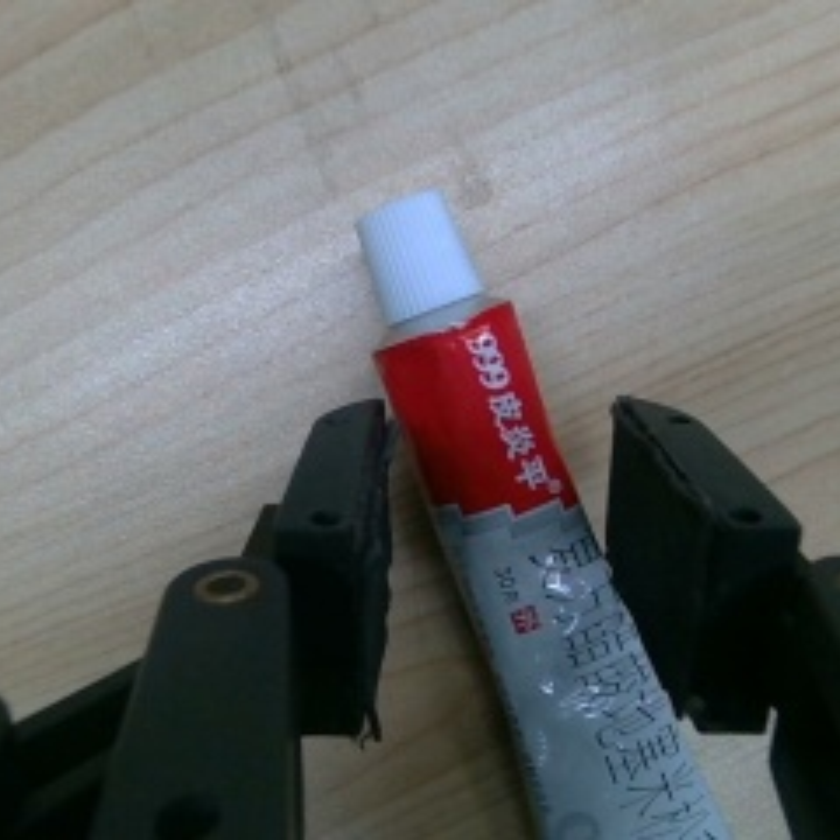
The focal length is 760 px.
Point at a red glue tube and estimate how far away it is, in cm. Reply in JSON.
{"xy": [617, 789], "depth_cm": 9.0}
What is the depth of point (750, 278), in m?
0.122
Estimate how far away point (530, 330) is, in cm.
12.2
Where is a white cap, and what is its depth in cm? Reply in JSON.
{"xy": [418, 253], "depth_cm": 10.4}
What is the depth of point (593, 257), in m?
0.121
